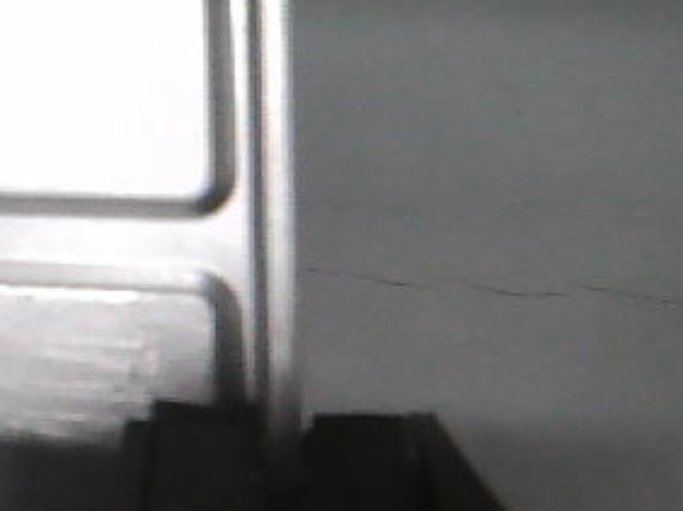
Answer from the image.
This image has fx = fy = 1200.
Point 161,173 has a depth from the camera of twelve centimetres.
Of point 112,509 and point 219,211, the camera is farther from point 219,211.
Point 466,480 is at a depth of ten centimetres.
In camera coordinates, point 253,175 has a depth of twelve centimetres.
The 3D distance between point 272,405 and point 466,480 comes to two centimetres.
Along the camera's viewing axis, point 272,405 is twelve centimetres out.
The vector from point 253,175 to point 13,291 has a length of three centimetres.
